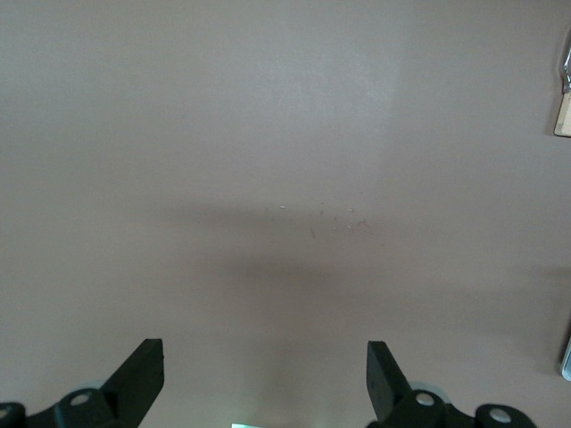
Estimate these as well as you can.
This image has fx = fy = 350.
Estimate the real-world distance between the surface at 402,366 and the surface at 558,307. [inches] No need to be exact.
Just about 11 inches.
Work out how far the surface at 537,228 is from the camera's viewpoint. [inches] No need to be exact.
It's roughly 22 inches from the lens.
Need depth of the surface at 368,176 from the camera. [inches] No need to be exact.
I'd estimate 22 inches.
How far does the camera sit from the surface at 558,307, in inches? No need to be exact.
Approximately 23 inches.
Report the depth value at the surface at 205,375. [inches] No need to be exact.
Roughly 25 inches.
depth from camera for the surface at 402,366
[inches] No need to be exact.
It's about 24 inches away.
